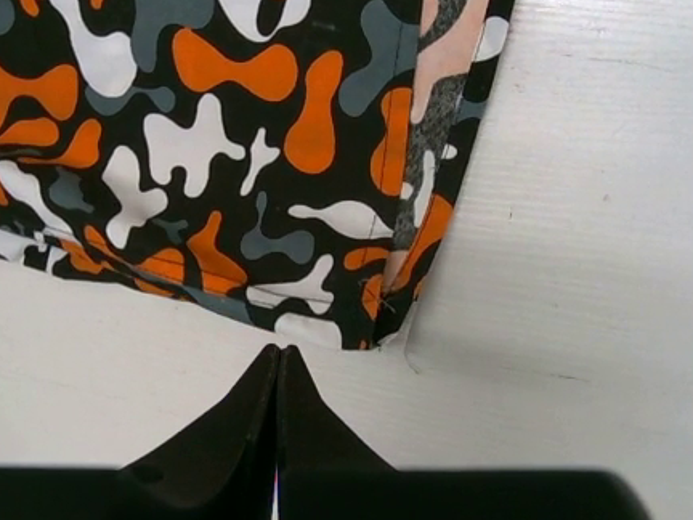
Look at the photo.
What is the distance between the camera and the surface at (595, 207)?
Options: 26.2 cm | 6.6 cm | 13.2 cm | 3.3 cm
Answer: 26.2 cm
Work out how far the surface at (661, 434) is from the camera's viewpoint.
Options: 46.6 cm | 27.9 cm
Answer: 27.9 cm
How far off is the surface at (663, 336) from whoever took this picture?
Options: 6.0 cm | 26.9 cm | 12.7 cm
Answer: 26.9 cm
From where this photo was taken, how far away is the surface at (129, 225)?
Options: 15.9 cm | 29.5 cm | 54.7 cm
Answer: 29.5 cm
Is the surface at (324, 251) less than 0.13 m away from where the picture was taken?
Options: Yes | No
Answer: No
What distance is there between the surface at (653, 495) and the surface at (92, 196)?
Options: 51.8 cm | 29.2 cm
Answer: 29.2 cm
